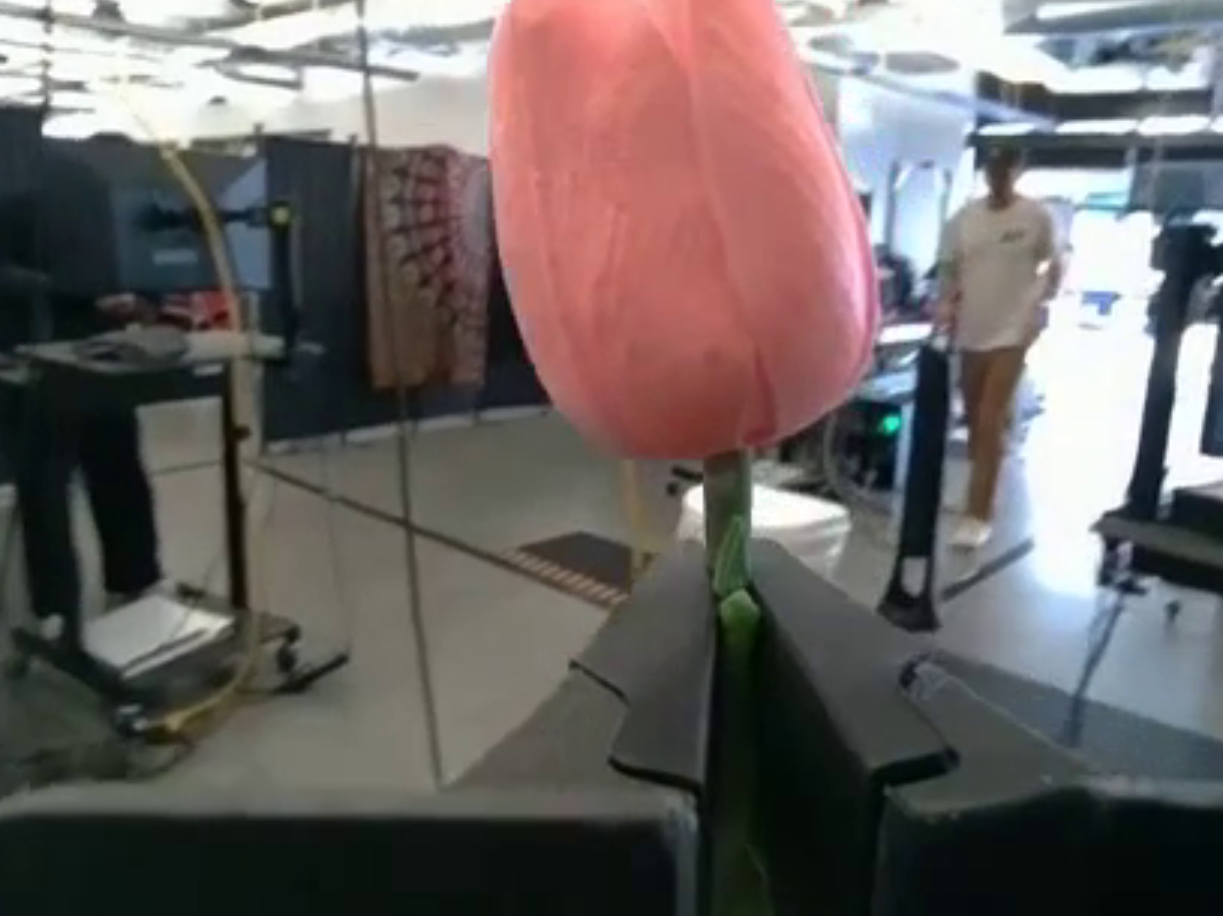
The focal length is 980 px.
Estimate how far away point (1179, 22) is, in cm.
458.3
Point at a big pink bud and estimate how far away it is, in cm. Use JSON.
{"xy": [680, 184], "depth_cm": 8.0}
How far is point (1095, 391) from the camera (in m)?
5.385
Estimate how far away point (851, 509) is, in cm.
447.3
